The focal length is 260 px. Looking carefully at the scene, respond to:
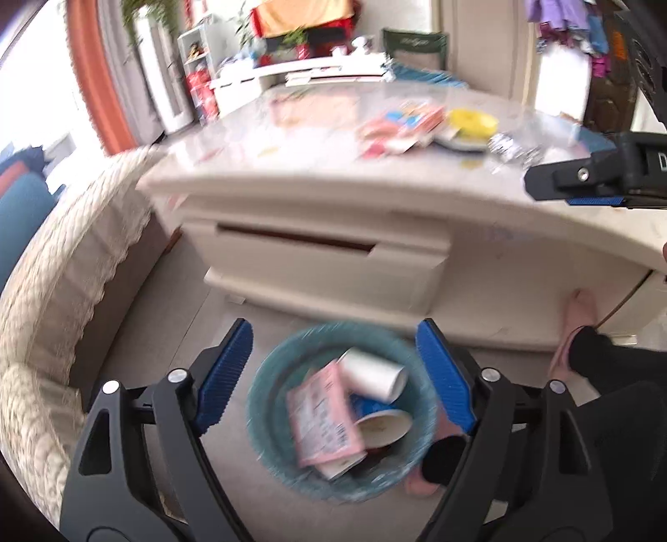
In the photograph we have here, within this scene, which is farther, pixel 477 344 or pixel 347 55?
pixel 347 55

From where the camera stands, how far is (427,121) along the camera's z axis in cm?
31.9

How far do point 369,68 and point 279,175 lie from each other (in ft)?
6.059

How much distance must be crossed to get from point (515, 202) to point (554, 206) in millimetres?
62

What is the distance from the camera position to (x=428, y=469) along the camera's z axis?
13.19 inches

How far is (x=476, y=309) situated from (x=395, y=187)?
15.35 inches

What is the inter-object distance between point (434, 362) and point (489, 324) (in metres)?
0.495

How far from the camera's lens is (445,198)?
0.259 metres

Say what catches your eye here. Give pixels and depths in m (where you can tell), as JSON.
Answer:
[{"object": "yellow plate", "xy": [474, 121], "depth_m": 0.357}, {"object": "pink packet", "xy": [322, 417], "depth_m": 0.276}, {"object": "beige knit sofa", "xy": [54, 292]}]

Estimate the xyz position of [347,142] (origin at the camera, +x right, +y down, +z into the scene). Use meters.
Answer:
(0.017, -0.167, 0.339)

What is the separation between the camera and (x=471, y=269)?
0.577 m

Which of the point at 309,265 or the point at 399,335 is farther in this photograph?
the point at 399,335

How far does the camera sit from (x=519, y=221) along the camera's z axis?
9.61 inches

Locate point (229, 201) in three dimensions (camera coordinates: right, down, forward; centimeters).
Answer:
(-20.4, -11.4, 45.8)

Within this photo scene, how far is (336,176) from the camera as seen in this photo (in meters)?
0.281

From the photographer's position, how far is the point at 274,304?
0.592 metres

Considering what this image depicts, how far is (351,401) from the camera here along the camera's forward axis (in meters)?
0.328
